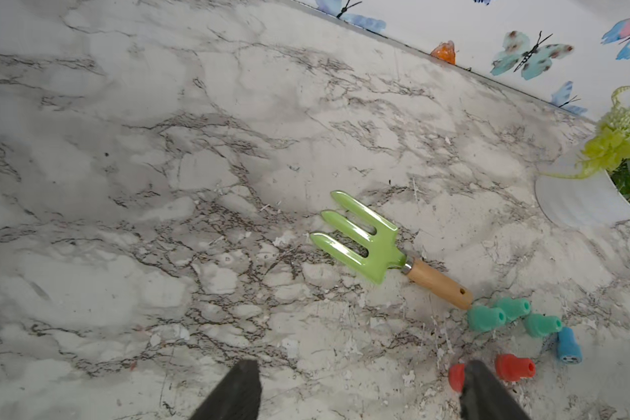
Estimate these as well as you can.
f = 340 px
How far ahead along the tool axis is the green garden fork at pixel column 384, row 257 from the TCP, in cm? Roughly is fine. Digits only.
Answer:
23
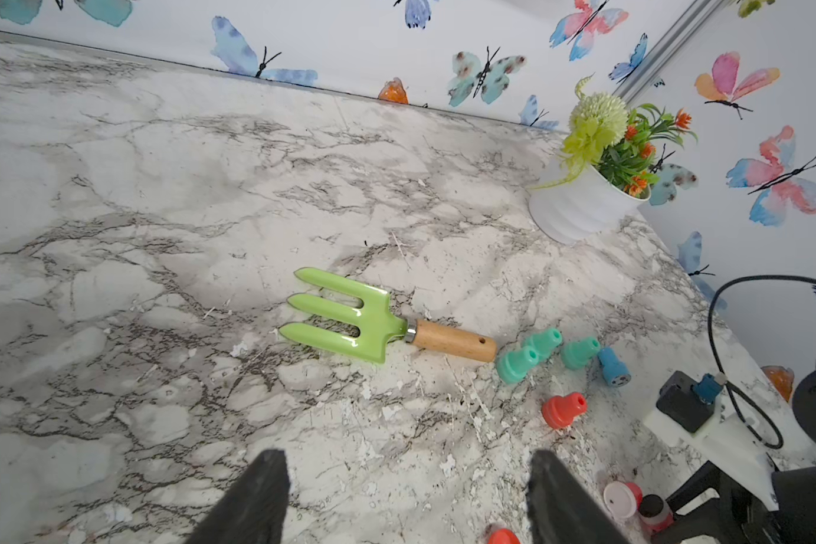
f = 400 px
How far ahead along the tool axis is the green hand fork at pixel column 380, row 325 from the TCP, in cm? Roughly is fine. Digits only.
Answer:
22
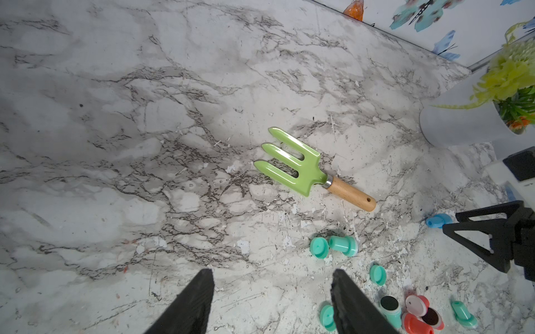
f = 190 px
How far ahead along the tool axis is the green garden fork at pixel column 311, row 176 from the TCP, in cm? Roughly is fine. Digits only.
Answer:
18
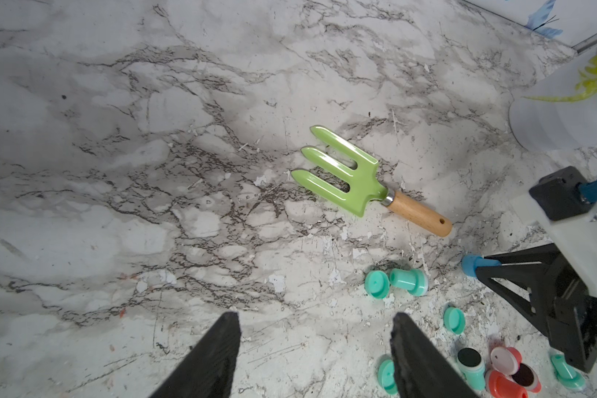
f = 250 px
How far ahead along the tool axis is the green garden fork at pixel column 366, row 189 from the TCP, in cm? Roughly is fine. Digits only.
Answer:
18
